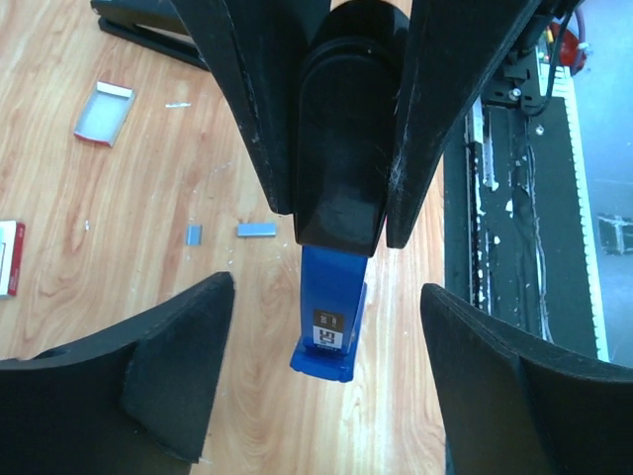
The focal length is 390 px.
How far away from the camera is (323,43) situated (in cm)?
8.0

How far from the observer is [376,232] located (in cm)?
11.0

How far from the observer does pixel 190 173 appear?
39.3 centimetres

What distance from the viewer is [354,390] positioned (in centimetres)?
34.6

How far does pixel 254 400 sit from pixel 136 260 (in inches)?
6.66

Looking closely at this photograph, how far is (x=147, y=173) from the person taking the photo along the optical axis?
0.390m

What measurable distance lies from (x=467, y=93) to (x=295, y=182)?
0.051 metres

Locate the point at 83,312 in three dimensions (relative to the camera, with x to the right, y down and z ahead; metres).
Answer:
(-0.215, 0.064, 0.345)

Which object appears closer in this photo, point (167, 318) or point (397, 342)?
point (167, 318)

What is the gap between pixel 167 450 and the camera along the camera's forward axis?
0.313 ft

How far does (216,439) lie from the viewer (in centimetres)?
32.4

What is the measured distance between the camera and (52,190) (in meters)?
0.375

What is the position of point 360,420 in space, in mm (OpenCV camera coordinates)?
(33, 158, 339)

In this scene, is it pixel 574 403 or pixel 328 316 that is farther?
pixel 328 316

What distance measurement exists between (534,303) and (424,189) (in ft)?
1.186

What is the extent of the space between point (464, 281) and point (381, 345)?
110 millimetres

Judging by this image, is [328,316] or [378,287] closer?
[328,316]

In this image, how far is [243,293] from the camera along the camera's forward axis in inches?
14.29

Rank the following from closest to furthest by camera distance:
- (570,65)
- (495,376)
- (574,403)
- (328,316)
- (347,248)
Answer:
(574,403)
(495,376)
(347,248)
(328,316)
(570,65)

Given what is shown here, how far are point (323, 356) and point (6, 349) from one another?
1.018 feet

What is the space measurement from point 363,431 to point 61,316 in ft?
0.942

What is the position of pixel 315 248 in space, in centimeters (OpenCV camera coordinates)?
(-0.2, 0.3, 12.4)

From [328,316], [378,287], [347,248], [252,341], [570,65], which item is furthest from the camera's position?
[570,65]
